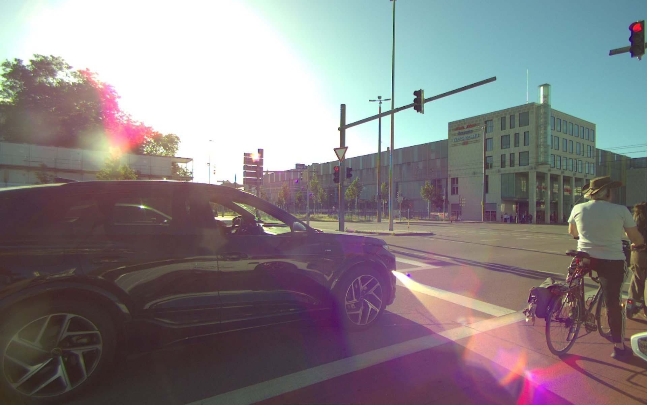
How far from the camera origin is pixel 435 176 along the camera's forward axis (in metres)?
76.4

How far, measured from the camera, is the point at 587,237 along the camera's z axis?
3471mm

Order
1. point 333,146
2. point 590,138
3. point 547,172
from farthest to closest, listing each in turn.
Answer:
point 590,138
point 547,172
point 333,146

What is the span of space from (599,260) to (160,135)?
74729mm

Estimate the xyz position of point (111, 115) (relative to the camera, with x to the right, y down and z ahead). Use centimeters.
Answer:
(-3087, -1240, 4778)

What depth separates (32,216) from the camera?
8.32ft

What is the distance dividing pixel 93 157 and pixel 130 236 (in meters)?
47.4

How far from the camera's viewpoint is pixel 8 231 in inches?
95.9

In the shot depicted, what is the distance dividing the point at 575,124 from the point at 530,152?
63.3 ft

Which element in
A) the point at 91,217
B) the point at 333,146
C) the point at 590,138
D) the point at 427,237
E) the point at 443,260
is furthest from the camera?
the point at 590,138

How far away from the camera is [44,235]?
2560mm

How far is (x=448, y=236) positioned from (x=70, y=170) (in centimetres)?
4418

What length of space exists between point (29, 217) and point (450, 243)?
40.8 ft

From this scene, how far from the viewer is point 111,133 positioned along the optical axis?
175 ft

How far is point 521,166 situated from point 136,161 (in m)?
63.7

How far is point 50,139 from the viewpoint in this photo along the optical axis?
45312 mm

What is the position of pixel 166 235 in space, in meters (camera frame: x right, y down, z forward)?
(-1.33, 0.24, 2.78)

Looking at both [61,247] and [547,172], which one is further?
[547,172]

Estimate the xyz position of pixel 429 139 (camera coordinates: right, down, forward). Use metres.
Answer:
(24.44, -14.72, 78.00)

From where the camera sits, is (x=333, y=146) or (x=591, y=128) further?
(x=591, y=128)

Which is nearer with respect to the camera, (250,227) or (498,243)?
(250,227)

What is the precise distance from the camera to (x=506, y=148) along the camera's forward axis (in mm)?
63583

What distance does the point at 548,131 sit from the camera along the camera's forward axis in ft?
209
